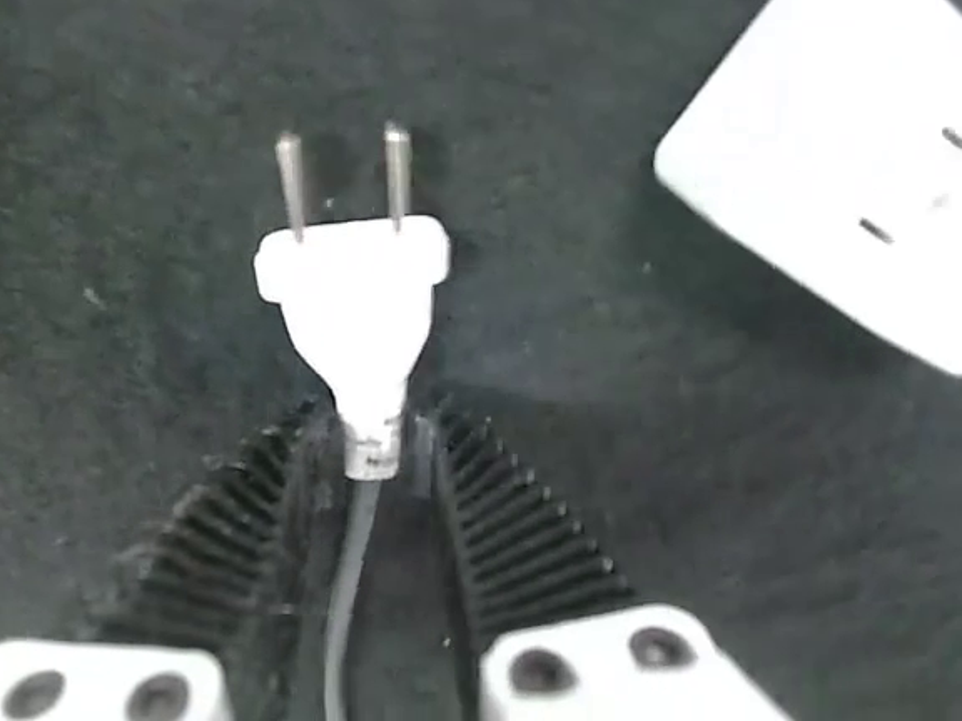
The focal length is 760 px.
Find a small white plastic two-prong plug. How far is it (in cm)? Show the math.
Location: (351, 286)
Opposite edges: (257, 280), (431, 313)
Size in the image = √((431 - 257)² + (313 - 280)²) = 177 px
Actual size ≈ 2.4 cm
Depth = focal length · actual size / size in the image = 760 · 2.4 / 177 = 10.3 cm
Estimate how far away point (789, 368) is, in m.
0.112
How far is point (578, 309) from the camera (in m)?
0.108
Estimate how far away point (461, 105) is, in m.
0.096
